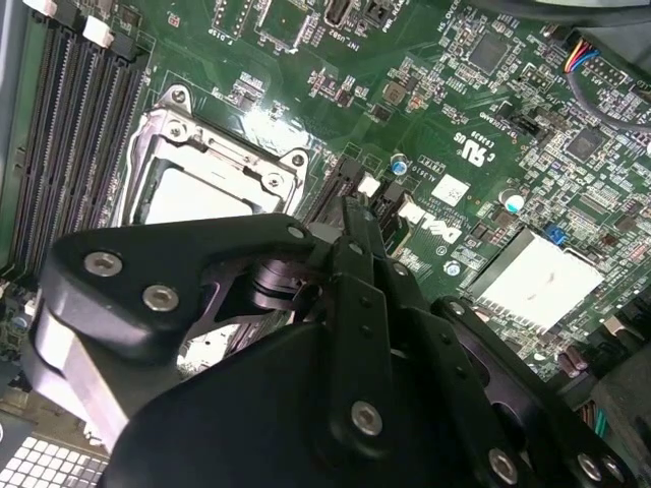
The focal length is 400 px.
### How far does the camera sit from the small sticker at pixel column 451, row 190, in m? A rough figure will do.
Approx. 0.18 meters

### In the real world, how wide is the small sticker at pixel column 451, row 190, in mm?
Approx. 13 millimeters

